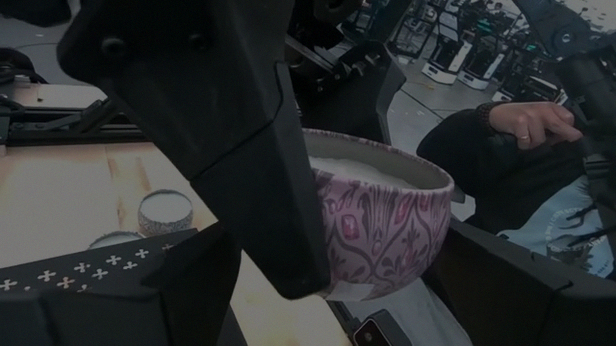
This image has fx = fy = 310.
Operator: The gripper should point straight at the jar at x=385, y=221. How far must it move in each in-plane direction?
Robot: 0.8 centimeters to the right / 1.9 centimeters up.
